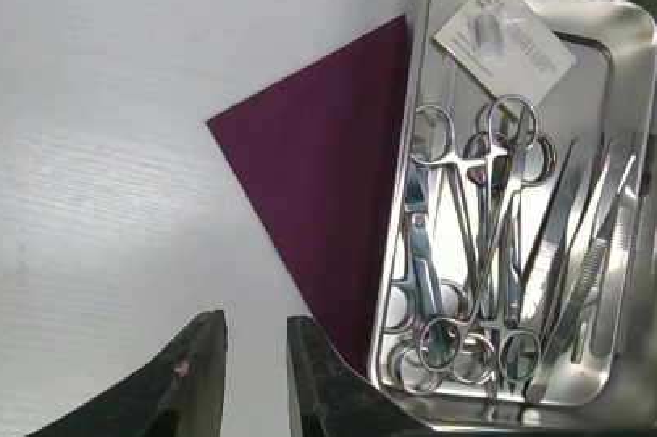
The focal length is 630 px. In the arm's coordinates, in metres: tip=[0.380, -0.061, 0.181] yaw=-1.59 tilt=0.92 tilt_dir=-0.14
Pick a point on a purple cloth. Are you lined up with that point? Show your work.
Purple cloth: pixel (309, 147)
Where the gripper would land if lowered vertically: (218, 297)
Error right in the image ≈ 0.047 m
Error up in the image ≈ 0.075 m
Image right, in the arm's axes = (cos(yaw), sin(yaw)) = (cos(-1.59), sin(-1.59)) = (-0.019, -1.000)
Image up, in the arm's axes = (-sin(yaw), cos(yaw)) = (1.000, -0.019)
Move = error right * image right + error up * image up = 0.047 * (-0.019, -1.000) + 0.075 * (1.000, -0.019) = (0.074, -0.048) m
Goal = tip + move = (0.380, -0.061) + (0.074, -0.048) = (0.454, -0.109) m
Length of the move = sqrt(0.074^2 + (-0.048)^2) = 0.088 m
Lined up (within 0.02 m)? 0.088 >= 0.02, so no
